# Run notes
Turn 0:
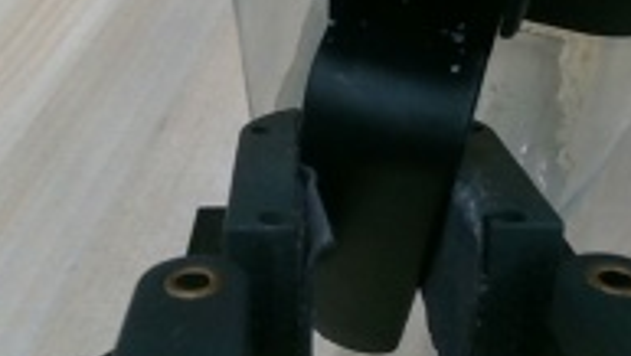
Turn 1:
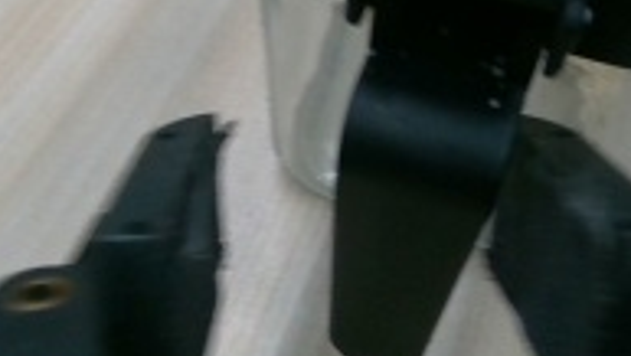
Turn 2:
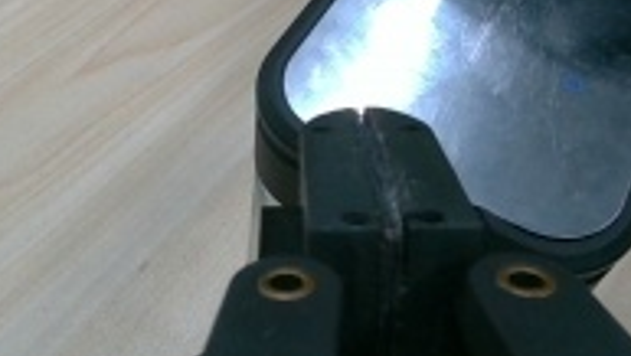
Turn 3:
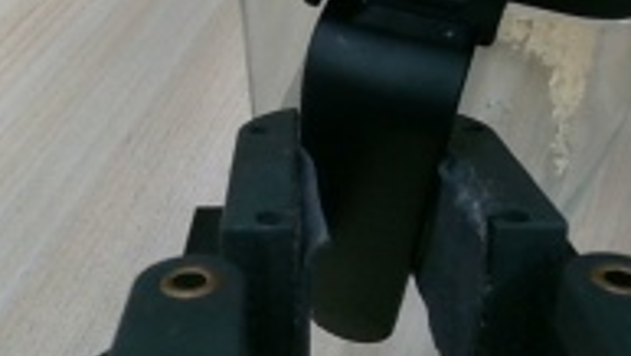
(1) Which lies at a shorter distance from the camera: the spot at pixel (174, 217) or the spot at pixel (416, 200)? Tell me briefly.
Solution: Pretty sure it's the spot at pixel (416, 200).
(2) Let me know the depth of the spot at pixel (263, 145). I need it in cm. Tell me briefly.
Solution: The camera is 8.2cm from the spot at pixel (263, 145).
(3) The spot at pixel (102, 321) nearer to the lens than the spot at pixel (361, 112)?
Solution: no
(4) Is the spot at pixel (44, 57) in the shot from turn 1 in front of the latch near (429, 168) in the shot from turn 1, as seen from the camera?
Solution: no
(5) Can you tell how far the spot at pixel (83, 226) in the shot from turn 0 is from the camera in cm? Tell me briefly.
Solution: Approximately 15.4cm.
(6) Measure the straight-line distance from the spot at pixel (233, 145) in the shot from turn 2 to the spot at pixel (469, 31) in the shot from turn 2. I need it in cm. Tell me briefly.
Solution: Roughly 11.7cm in a straight line.
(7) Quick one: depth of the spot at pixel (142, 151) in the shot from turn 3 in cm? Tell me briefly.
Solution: 16.7cm or so.
